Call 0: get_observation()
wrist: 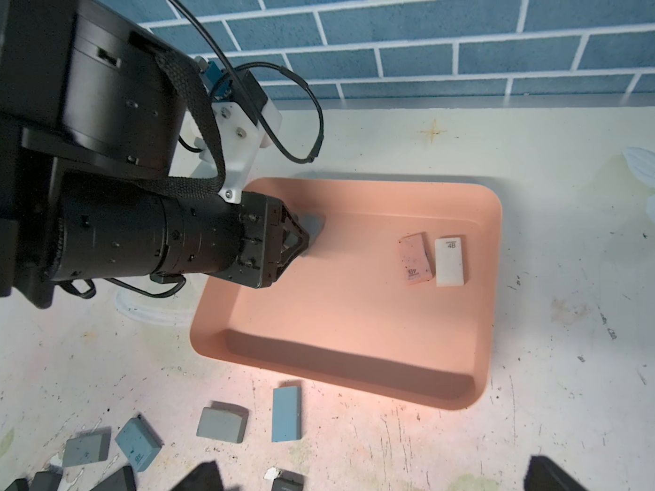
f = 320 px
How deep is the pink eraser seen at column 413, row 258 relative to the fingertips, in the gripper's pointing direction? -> Still 24cm.
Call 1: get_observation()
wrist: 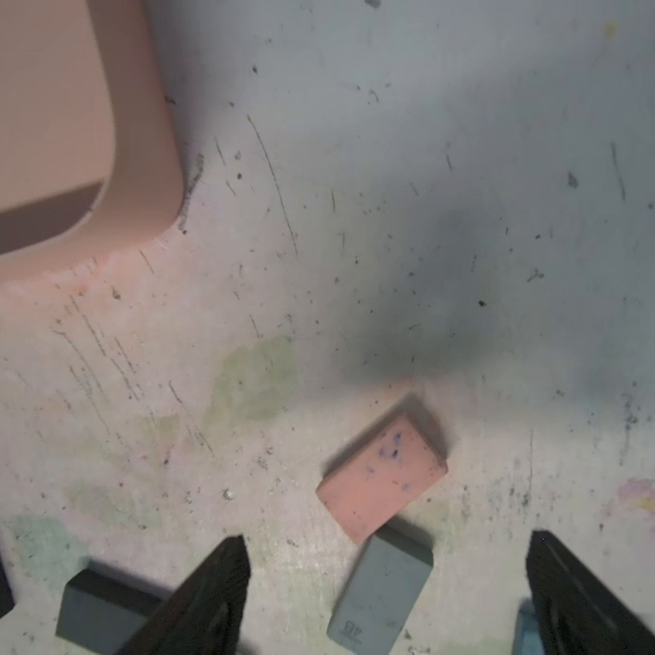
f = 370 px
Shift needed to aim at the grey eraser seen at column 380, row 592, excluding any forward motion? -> 0cm to the right and 6cm down.
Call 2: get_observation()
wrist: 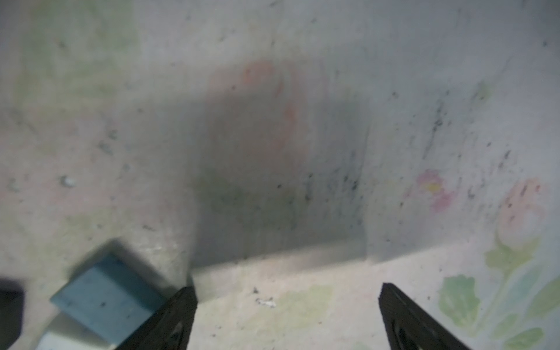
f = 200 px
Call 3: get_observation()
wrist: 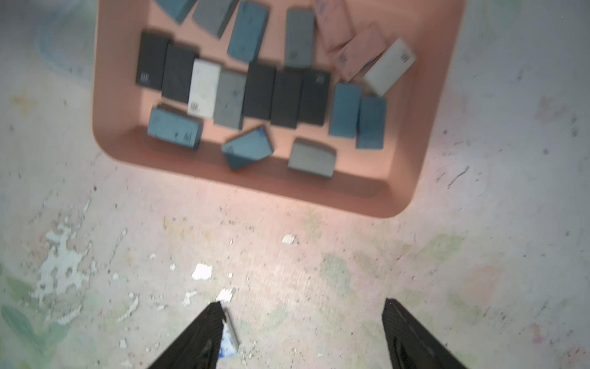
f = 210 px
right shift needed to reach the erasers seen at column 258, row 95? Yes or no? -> No.
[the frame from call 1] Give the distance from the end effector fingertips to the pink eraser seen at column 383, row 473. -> 4cm.
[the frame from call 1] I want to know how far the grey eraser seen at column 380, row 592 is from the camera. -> Its depth is about 14cm.
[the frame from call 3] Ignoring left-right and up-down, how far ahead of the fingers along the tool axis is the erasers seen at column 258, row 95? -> Looks like 15cm.
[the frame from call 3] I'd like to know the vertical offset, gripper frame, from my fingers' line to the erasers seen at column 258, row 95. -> Moving 7cm up aligns it.
